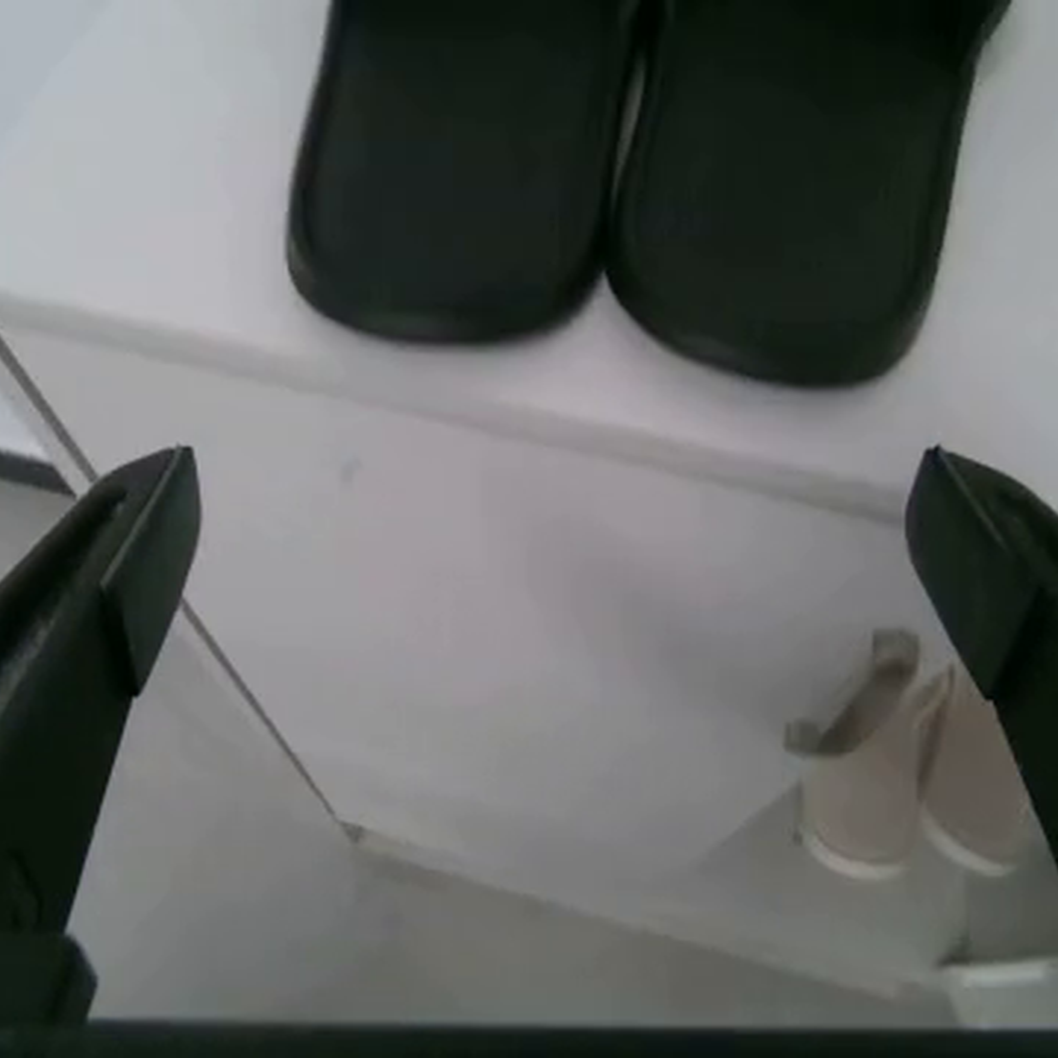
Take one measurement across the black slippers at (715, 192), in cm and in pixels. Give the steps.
True size ~ 16.4 cm
Endpoints: (295, 192), (950, 192)
Apparent size = 950 - 295 = 655 px
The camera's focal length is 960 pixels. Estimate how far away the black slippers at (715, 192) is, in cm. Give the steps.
Distance = focal length * true size / apparent size = 960 * 16.4 / 655 = 24.0 cm
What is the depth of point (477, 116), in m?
0.245
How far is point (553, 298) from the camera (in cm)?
23.7
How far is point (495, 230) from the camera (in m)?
0.238
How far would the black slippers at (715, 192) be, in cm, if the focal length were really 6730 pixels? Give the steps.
Distance = focal length * true size / apparent size = 6730 * 16.4 / 655 = 168.5 cm
